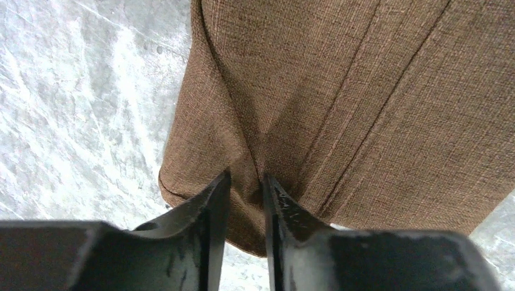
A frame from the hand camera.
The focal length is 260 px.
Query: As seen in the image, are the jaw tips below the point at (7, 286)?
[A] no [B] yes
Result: A
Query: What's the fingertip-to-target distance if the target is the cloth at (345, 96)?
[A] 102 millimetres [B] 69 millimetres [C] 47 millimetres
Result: B
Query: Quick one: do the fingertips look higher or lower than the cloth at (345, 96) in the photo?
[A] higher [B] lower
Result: B
